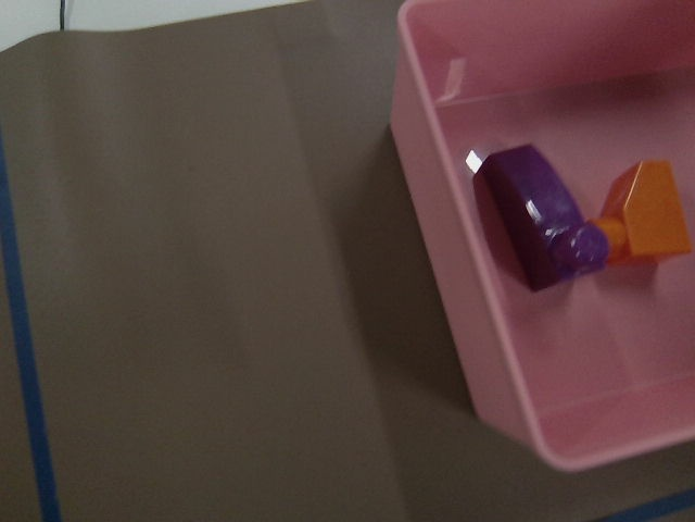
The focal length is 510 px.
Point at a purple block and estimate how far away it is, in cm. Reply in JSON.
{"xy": [558, 247], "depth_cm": 29.9}
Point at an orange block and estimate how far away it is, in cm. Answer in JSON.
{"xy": [643, 222], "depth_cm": 31.0}
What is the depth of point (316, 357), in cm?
31.1
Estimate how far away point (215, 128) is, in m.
0.341
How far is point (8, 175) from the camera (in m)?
0.325
